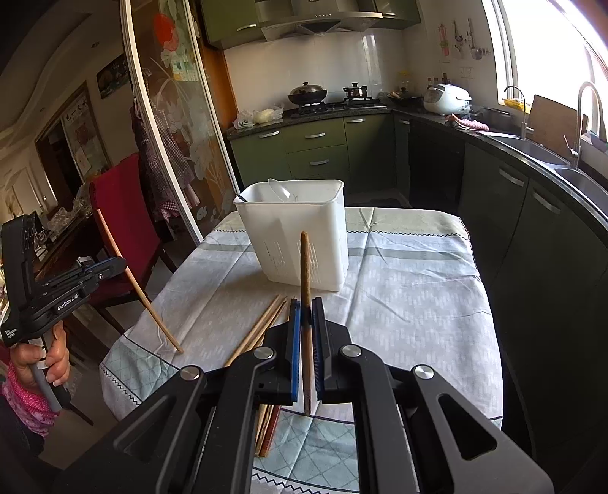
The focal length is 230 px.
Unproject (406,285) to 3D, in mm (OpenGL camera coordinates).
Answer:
(158, -53, -326)

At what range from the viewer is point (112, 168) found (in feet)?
2.377

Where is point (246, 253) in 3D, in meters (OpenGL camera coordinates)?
(-0.114, -0.005, -0.470)

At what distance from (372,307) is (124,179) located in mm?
1159

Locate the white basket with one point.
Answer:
(300, 228)

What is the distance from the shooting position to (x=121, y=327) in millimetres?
1088

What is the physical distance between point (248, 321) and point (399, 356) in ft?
0.717

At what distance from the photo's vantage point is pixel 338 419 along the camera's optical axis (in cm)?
20.3

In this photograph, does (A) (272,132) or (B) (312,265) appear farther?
(A) (272,132)

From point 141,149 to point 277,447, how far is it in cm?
134.6

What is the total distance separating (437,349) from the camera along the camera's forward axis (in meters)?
0.238

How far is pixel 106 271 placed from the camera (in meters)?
0.184

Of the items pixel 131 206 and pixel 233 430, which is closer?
pixel 233 430

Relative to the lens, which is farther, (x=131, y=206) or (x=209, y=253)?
(x=131, y=206)

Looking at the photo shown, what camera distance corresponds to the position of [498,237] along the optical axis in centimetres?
69.1

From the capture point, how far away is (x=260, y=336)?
0.306m

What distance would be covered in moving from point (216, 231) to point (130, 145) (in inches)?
98.53

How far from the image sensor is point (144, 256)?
106.0 centimetres
